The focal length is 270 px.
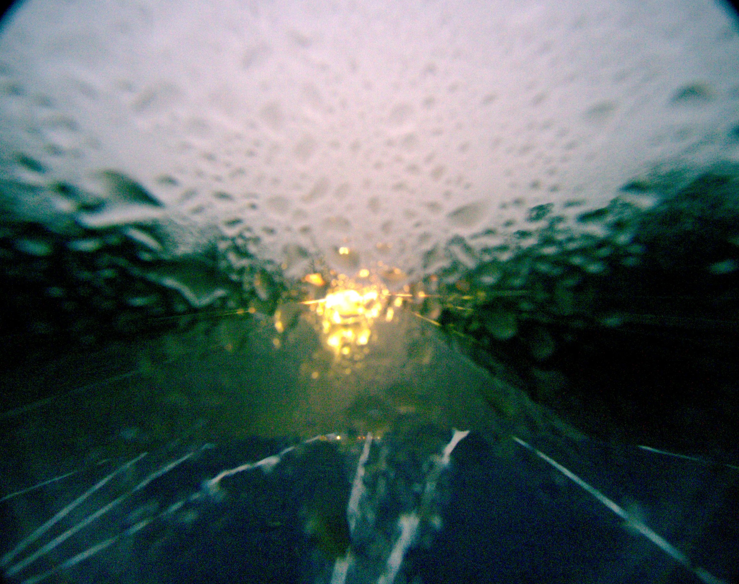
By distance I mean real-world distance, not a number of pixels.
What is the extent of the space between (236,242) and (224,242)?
664cm

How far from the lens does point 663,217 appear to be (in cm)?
3043

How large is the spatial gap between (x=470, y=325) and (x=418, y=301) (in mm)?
15226

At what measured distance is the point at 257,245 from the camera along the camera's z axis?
2317 inches

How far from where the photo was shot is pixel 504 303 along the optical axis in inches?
328

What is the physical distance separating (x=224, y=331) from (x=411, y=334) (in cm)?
929

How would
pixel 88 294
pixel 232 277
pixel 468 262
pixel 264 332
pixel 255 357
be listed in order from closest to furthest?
1. pixel 255 357
2. pixel 264 332
3. pixel 88 294
4. pixel 232 277
5. pixel 468 262

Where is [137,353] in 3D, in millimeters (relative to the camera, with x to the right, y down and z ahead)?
(-7496, 1987, 8791)

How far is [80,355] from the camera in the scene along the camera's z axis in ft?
28.4

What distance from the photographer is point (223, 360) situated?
7339mm

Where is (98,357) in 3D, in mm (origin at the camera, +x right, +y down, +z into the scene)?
(-8173, 1990, 8193)

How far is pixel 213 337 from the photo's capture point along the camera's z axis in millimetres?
11617

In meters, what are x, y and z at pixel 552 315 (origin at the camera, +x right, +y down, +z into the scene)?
(4.43, 0.56, 6.52)

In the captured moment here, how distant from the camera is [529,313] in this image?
7.40 metres

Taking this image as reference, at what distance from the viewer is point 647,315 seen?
13.4ft

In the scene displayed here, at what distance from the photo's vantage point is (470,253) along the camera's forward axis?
185 ft

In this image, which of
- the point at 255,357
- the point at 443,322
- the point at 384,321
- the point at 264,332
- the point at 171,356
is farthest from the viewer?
the point at 264,332

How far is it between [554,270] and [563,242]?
9.30 meters

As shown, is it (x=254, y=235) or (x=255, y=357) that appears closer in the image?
(x=255, y=357)

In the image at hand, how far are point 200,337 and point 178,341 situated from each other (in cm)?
86

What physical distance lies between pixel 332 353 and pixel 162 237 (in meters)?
46.9

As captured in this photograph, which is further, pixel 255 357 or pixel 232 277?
pixel 232 277

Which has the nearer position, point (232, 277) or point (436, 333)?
point (436, 333)
